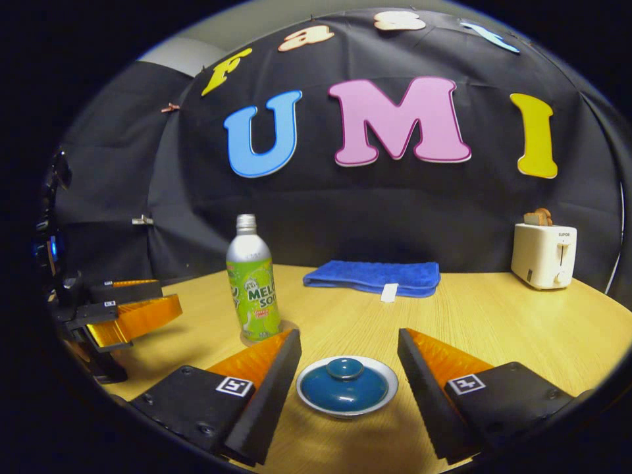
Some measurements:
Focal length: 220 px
Identify the one closer to the camera: the point at (438, 216) or the bottle at pixel (252, 284). -> the bottle at pixel (252, 284)
How far into the scene is the teacup at pixel (347, 385), counting from the camera? Roughly is fine. -> about 12 centimeters
Which of the point at (415, 284) and the folded blue towel at pixel (373, 277) is the camera farther from? -> the folded blue towel at pixel (373, 277)
The point at (254, 306) and the point at (394, 276): which is further from the camera? -> the point at (394, 276)
Distance from camera: which is greater, the point at (472, 168) or the point at (491, 297)? -> the point at (472, 168)
How far off is the point at (479, 245) from whoever took this picture? Roughly is fine. -> about 48 centimeters
Say how far the folded blue towel at pixel (373, 277) is from the bottle at pixel (252, 284). Roughly is fine. -> about 37 centimeters
